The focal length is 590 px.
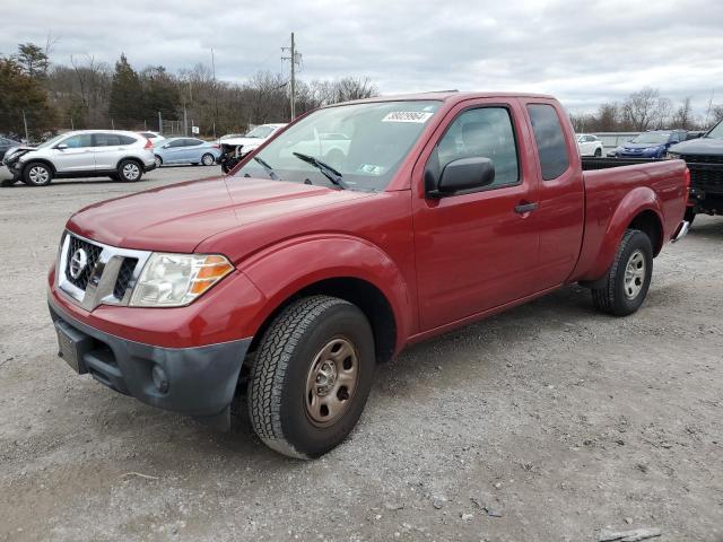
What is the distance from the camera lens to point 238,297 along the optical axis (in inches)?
95.7

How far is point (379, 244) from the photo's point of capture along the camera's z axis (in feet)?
9.82

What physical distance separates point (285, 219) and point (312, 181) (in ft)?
2.44

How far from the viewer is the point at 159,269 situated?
8.04 ft

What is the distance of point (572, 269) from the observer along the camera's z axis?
440cm

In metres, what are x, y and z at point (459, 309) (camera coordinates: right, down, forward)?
(0.59, 0.23, 3.54)

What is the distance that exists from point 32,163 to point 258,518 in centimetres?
1700

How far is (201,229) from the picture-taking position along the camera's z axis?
2.56 metres

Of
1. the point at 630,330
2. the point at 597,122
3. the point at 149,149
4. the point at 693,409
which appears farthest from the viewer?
the point at 597,122

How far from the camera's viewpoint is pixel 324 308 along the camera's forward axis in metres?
2.71

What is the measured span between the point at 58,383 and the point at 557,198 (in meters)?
3.51

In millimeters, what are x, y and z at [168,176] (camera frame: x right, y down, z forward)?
(-6737, -3299, 20531)

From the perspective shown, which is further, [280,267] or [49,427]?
[49,427]

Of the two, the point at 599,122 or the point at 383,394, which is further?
the point at 599,122

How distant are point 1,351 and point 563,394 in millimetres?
3873

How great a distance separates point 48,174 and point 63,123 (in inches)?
1550

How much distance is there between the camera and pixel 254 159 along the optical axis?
13.4ft

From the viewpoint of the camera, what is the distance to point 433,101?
3.59 m

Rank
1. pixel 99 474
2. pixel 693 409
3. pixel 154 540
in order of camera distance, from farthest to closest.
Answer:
1. pixel 693 409
2. pixel 99 474
3. pixel 154 540

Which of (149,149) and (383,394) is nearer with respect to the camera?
(383,394)

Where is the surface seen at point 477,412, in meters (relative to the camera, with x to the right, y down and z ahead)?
(0.66, 0.81, 3.36)

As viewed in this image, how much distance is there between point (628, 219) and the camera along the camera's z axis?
15.5ft

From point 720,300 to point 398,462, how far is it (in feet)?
14.0
